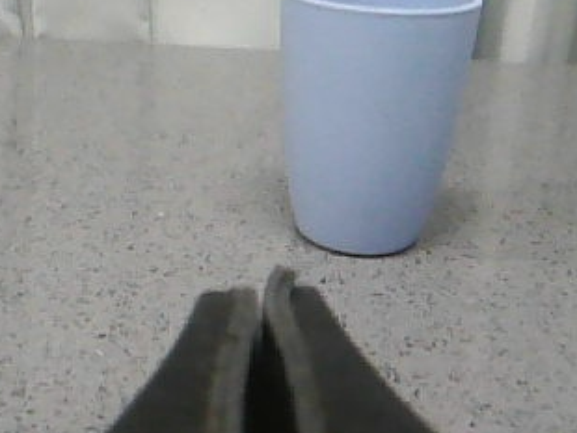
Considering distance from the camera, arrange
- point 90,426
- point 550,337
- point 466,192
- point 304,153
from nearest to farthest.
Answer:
point 90,426
point 550,337
point 304,153
point 466,192

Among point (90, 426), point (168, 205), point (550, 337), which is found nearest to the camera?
point (90, 426)

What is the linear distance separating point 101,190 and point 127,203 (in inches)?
0.74

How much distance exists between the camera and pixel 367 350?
0.311 meters

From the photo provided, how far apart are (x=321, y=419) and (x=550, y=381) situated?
0.759 feet

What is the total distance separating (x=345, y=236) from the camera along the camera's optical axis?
0.369 m

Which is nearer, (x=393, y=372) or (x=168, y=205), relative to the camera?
(x=393, y=372)

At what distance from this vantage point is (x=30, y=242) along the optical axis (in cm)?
36.5

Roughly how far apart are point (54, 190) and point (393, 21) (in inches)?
7.14

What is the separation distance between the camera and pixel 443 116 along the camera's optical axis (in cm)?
34.9

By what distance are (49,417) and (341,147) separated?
14.6cm

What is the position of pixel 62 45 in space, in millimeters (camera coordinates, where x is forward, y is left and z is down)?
(654, 165, -125)

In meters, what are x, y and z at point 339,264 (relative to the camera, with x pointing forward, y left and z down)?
(0.366, -0.020, 0.019)

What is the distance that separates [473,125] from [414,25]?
0.234 metres

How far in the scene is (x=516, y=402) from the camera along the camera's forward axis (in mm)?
289

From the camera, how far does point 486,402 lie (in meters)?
0.288

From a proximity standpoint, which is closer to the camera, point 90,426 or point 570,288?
point 90,426

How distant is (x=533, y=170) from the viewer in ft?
1.578

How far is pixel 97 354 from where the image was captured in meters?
0.296

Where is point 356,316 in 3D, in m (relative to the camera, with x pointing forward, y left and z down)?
(0.329, -0.024, 0.035)

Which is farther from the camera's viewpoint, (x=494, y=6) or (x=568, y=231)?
(x=494, y=6)

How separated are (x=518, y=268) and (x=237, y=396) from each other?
0.297 metres

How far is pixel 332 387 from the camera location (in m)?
0.094
